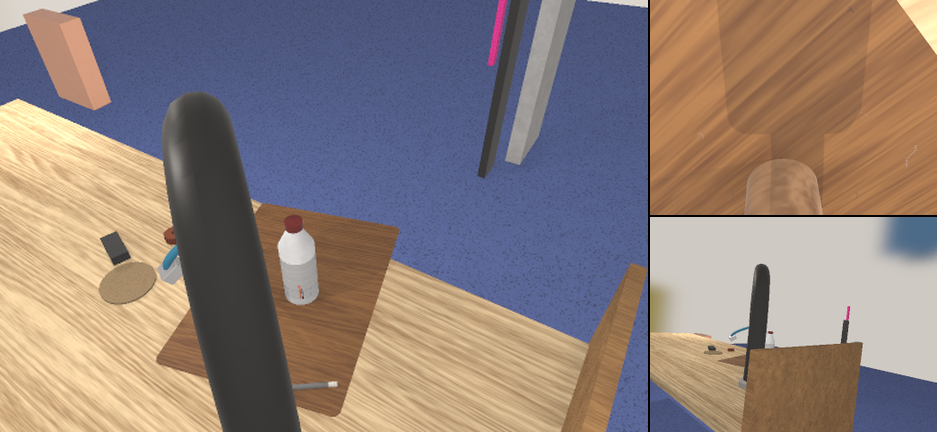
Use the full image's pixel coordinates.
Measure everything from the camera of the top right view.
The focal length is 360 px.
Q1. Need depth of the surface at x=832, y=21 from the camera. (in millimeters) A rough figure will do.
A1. 101

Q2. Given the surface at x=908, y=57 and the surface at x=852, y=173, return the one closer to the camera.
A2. surface at x=908, y=57

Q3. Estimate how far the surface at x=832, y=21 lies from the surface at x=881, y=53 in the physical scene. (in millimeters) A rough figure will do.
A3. 18

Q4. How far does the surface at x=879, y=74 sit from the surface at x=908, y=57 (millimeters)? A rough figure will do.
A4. 9

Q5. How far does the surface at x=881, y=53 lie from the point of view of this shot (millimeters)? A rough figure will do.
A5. 107

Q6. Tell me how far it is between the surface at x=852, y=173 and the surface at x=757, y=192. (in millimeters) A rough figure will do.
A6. 37

